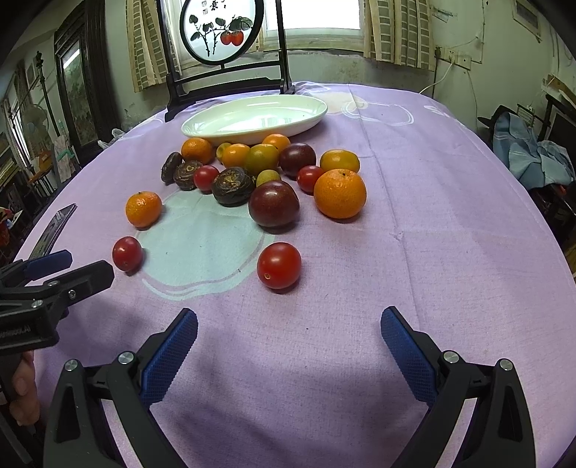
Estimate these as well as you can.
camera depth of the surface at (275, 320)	136 mm.
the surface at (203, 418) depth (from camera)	92 mm.
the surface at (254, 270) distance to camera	164 mm.
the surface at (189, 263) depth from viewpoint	172 mm.
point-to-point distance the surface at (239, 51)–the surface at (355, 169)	483 mm.
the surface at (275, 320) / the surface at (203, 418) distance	79 mm.
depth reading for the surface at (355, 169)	220 mm.
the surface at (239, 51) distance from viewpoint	427 mm.
